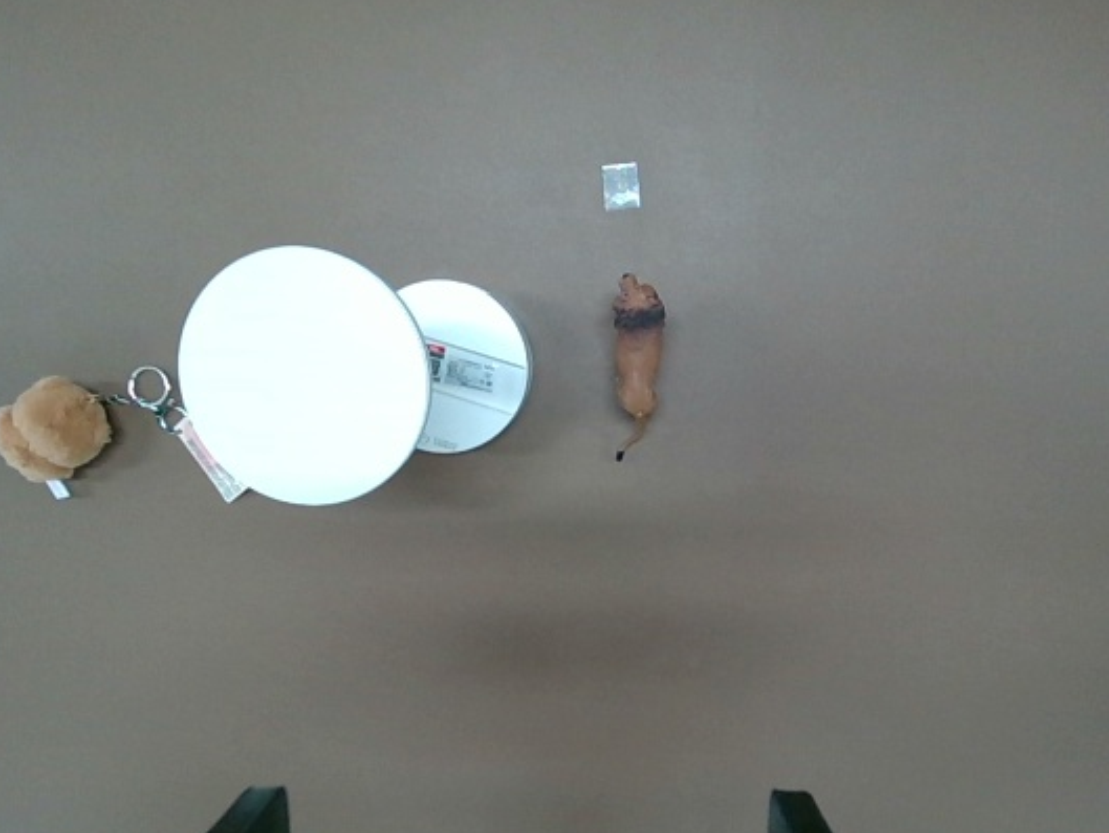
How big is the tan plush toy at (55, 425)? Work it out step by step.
Real size ≈ 7.7 cm
Edges: (7, 463), (95, 395)
Size in pixels = √((95 - 7)² + (463 - 395)²) = 111 px
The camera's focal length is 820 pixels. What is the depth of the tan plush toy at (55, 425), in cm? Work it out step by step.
Depth = focal length · real size / size in pixels = 820 · 7.7 / 111 = 56.9 cm
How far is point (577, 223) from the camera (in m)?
0.563
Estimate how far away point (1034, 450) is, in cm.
58.5
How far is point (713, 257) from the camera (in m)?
0.565
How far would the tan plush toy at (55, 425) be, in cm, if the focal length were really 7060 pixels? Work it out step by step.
Depth = focal length · real size / size in pixels = 7060 · 7.7 / 111 = 489.7 cm
